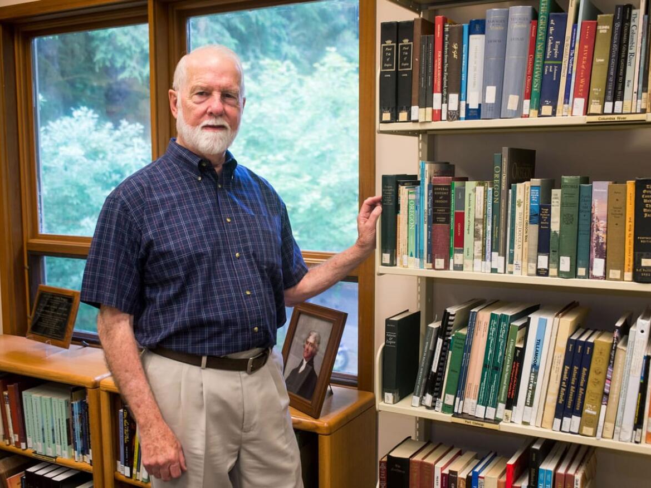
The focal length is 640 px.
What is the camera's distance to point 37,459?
2.85m

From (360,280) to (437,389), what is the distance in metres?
0.60

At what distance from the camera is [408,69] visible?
5.50 feet

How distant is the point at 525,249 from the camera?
1.58m

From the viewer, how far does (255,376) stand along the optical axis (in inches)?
67.7

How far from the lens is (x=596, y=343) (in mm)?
1535

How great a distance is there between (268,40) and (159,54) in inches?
18.3

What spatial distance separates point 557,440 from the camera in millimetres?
1771

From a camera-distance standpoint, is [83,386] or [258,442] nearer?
[258,442]

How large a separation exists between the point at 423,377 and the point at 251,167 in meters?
1.20

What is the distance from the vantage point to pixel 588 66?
4.87 feet

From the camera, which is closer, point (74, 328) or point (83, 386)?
point (83, 386)

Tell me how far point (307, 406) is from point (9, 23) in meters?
2.31

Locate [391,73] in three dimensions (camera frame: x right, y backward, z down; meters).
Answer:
(0.18, -1.70, -0.45)

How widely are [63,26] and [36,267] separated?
1.15m

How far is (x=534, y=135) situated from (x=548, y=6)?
441 millimetres

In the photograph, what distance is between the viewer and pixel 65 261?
120 inches

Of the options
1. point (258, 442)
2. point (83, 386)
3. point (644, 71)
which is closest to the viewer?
point (644, 71)

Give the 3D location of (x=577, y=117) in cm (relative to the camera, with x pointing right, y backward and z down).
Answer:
(59, -150, -30)

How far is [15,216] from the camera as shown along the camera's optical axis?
3.09m

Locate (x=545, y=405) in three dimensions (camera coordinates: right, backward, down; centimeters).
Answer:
(55, -160, 40)

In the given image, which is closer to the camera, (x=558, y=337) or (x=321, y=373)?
(x=558, y=337)

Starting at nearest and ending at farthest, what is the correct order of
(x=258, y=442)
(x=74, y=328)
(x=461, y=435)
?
(x=258, y=442) < (x=461, y=435) < (x=74, y=328)
